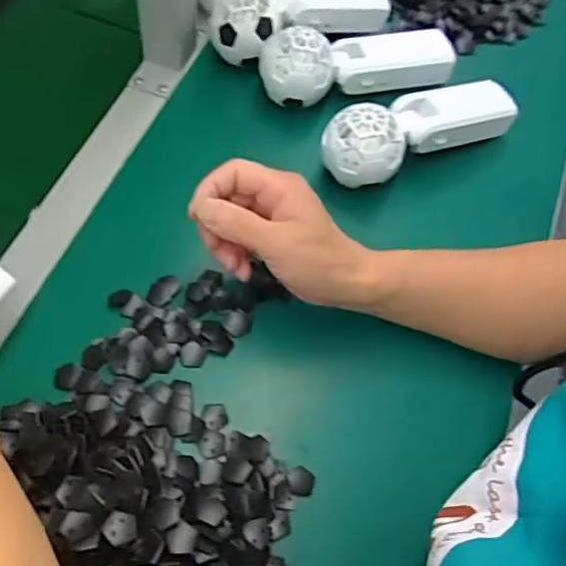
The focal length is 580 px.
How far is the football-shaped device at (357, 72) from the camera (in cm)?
50.3
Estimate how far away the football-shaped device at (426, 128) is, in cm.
47.1
